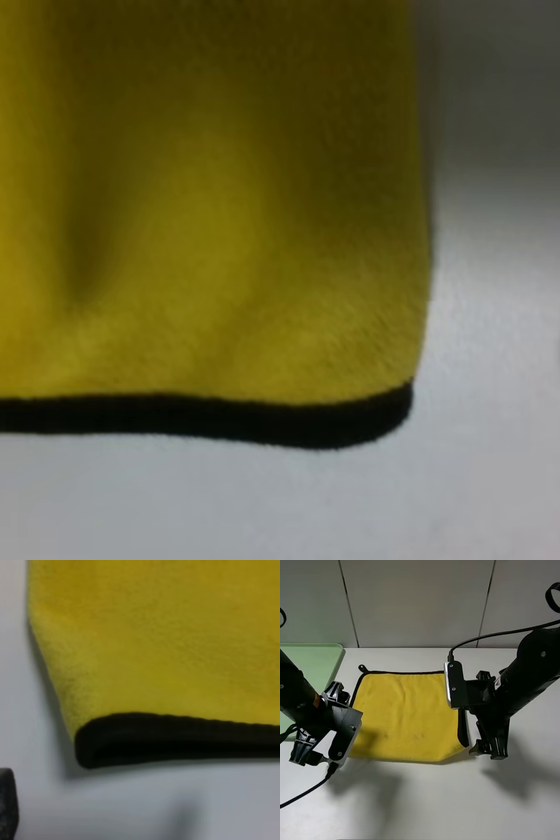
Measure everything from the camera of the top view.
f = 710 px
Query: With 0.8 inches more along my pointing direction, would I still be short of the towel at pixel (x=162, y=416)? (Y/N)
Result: Y
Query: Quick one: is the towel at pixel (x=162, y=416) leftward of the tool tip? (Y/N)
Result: Y
